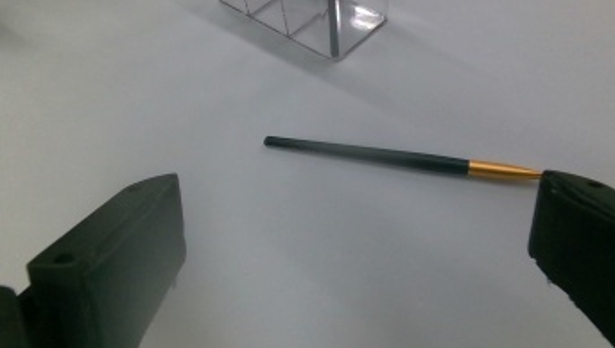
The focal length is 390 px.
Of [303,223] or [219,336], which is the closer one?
[219,336]

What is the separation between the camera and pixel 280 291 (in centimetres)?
17.6

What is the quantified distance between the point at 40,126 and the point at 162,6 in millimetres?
130

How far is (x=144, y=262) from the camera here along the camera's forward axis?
73mm

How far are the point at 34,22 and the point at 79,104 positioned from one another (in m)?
0.123

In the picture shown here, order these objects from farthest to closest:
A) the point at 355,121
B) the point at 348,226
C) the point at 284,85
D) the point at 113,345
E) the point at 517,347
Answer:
1. the point at 284,85
2. the point at 355,121
3. the point at 348,226
4. the point at 517,347
5. the point at 113,345

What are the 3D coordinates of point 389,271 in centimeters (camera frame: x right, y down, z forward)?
(3.7, 4.4, 17.4)

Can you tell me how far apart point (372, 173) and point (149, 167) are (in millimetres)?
125

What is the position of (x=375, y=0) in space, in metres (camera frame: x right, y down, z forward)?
(0.043, -0.108, 0.238)

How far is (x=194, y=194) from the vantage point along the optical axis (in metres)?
0.210

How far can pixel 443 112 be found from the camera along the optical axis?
0.713 feet

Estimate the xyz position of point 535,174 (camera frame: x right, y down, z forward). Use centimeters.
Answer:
(10.9, 0.0, 18.2)

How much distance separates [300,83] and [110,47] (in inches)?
6.01

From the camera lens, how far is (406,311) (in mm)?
164

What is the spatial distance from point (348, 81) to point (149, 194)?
0.611 feet

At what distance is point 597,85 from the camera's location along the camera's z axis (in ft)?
0.698

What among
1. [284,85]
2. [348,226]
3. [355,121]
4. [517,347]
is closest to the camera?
[517,347]

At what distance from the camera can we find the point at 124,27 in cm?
30.1

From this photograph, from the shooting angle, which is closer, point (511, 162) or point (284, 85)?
point (511, 162)

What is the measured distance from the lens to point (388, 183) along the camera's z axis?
0.648ft

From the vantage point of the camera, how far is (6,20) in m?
0.329

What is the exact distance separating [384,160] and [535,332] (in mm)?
100

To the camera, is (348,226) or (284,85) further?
(284,85)
